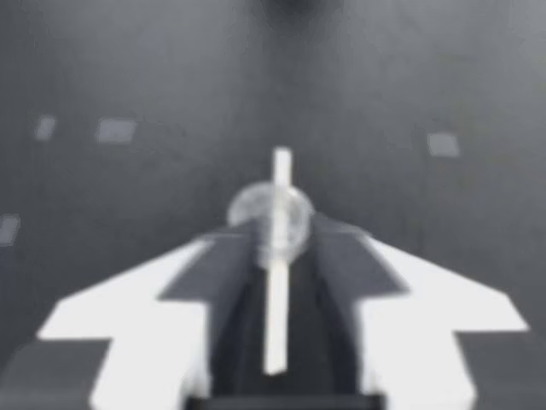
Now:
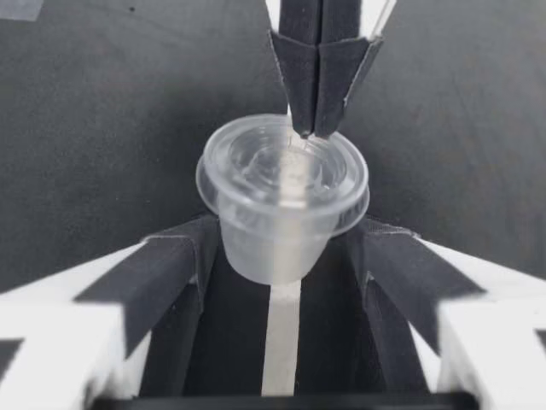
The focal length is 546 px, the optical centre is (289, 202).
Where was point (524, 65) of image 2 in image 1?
[412, 145]
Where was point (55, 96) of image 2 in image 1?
[146, 181]
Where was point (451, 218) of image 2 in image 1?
[369, 231]
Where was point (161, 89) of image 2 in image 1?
[203, 173]
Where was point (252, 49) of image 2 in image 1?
[253, 148]
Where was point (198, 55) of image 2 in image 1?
[223, 153]
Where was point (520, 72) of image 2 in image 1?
[410, 149]
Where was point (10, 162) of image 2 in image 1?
[125, 217]
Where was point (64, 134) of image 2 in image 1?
[152, 201]
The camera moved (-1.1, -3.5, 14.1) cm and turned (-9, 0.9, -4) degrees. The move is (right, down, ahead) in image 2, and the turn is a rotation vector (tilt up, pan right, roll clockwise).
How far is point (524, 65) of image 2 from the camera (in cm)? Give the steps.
Match in image 1: (412, 145)
Lens distortion: small
Without the rotation = (412, 145) rotated by (9, -0.9, 4) degrees = (413, 65)
Shift in x = 413 - 524 = -111 px
Pixels from centre = 413 - 289 = 124 px
Depth = (focal length × move right - pixels from centre × move ahead) / shift = (546 × (-1.1) - 124 × 14.1) / (-111) = (-600.6 - 1748.4) / (-111) = -2349 / (-111) = 21.2 cm
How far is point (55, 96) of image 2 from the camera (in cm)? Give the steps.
Match in image 1: (146, 181)
Lens distortion: small
Without the rotation = (146, 181) rotated by (9, -0.9, 4) degrees = (139, 83)
Shift in x = 139 - 55 = 84 px
Pixels from centre = 139 - 289 = -150 px
Depth = (focal length × move right - pixels from centre × move ahead) / shift = (546 × (-1.1) - (-150) × 14.1) / 84 = (-600.6 - (-2115)) / 84 = 1514.4 / 84 = 18.0 cm
